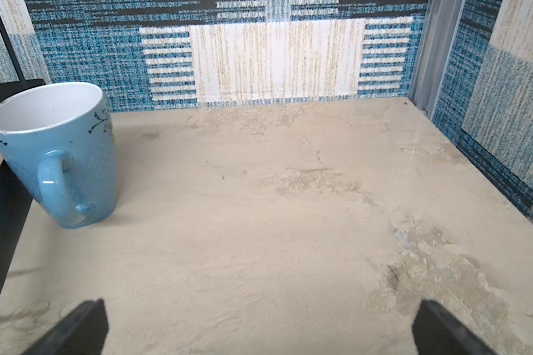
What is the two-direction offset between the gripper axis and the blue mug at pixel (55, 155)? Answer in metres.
To center the blue mug at pixel (55, 155) on the tool axis, the gripper moves 0.150 metres to the left and 0.025 metres down.
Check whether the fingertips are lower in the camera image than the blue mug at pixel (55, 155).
Yes.
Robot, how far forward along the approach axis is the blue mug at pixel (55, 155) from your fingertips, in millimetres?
The blue mug at pixel (55, 155) is 140 millimetres ahead.
